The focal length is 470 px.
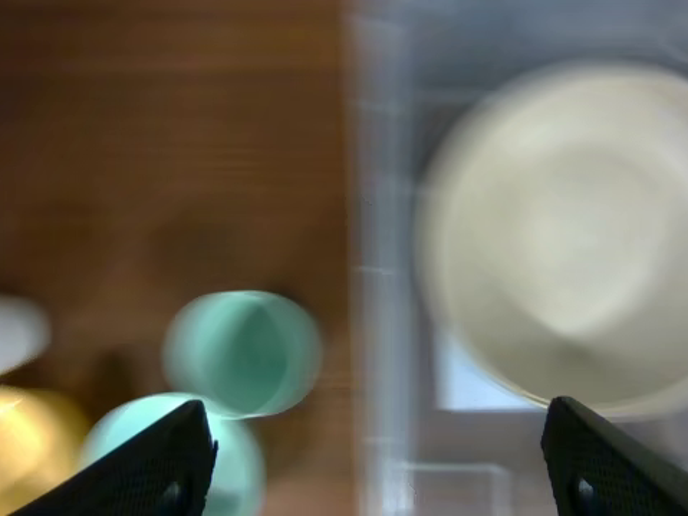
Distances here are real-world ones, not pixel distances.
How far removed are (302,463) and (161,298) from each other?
0.172 meters

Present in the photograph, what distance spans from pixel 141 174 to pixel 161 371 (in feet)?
0.530

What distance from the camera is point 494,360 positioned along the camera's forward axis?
1.000ft

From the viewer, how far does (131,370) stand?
38.9 centimetres

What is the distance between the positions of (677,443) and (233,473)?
0.335 meters

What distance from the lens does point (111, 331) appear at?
39.4cm

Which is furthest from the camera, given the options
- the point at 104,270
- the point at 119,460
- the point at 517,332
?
the point at 104,270

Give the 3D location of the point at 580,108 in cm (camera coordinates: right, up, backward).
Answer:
(17.9, 11.3, -33.8)

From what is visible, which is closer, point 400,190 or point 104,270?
point 400,190

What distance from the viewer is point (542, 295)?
334 millimetres

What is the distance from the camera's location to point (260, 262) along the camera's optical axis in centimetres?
37.8

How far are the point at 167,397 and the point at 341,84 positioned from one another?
0.269 meters

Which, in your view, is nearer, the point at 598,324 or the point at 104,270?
the point at 598,324

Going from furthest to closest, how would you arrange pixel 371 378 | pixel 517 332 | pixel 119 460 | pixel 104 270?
pixel 104 270 → pixel 371 378 → pixel 517 332 → pixel 119 460

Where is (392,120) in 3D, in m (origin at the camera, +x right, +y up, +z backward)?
(0.039, 0.109, -0.368)

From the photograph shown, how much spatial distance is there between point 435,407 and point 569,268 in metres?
0.146

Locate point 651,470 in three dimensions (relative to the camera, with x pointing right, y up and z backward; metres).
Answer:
(0.042, -0.029, -0.060)

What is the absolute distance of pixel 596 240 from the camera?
33.6 cm

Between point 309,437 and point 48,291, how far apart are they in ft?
0.814

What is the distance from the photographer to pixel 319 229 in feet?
1.219

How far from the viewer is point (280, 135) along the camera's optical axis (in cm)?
38.1

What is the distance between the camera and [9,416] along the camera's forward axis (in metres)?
0.395

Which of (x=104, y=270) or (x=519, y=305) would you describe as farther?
(x=104, y=270)
